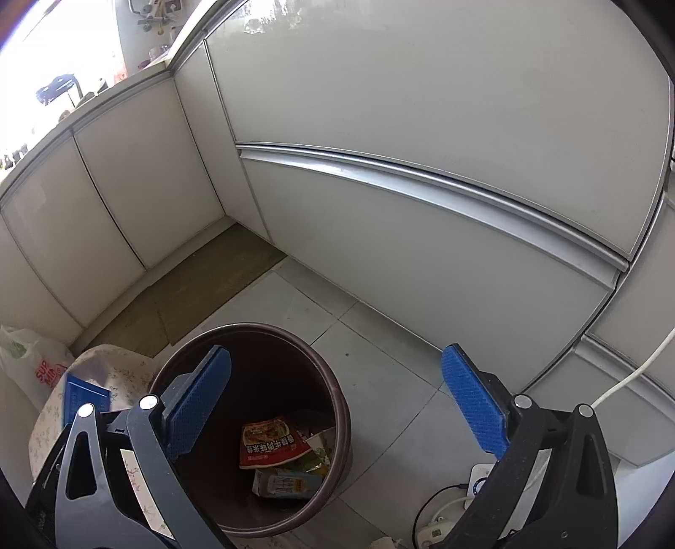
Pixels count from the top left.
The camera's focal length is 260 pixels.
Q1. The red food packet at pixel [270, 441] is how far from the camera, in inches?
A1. 14.3

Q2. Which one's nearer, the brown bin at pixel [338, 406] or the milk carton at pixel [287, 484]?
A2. brown bin

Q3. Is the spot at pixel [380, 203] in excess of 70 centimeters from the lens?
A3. no

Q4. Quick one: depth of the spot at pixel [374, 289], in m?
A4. 0.488

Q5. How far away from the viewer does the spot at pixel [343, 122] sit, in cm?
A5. 28.8

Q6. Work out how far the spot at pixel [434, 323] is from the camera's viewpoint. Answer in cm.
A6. 40.9

